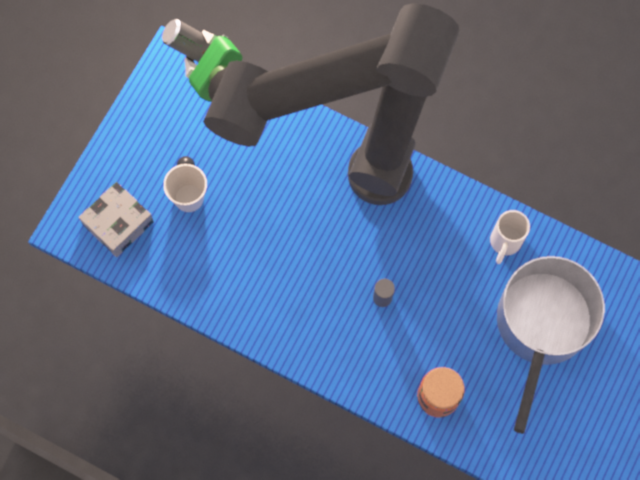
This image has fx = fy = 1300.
| distance from camera to the box at <116, 219> (meters) | 2.7 |
| measured distance the surface at <9, 327> to the cup at <186, 187> (meters) | 1.0 |
| measured depth of the mug at <509, 233> (meters) | 2.7 |
| the cup at <186, 187> depth (from camera) (meters) | 2.7 |
| distance from camera to the surface at <509, 316> (meters) | 2.7 |
| the surface at <209, 273> range from camera (meters) | 2.7 |
| depth reading for the cylinder at <383, 292> (meters) | 2.6 |
| true distance the cylinder at <383, 292> to the mug at <509, 233> (meters) | 0.3 |
